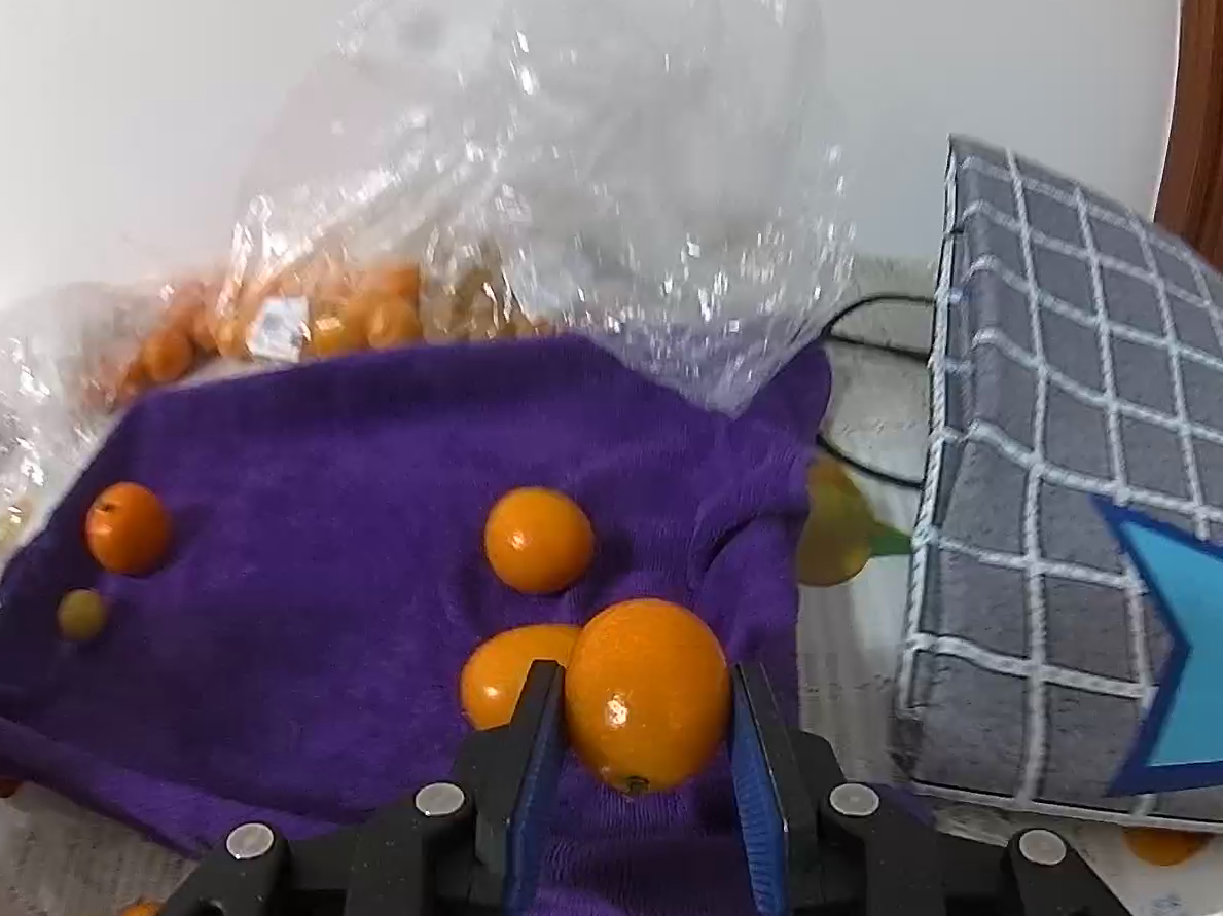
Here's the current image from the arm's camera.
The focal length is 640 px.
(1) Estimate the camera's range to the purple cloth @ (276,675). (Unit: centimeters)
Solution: 18.7 centimeters
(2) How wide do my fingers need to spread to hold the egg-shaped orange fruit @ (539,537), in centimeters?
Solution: 3.4 centimeters
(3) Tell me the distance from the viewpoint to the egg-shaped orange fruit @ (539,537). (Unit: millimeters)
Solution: 190 millimeters
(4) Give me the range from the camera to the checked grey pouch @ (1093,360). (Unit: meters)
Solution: 0.213 meters
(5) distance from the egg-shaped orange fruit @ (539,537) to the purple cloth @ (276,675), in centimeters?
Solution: 10.6 centimeters
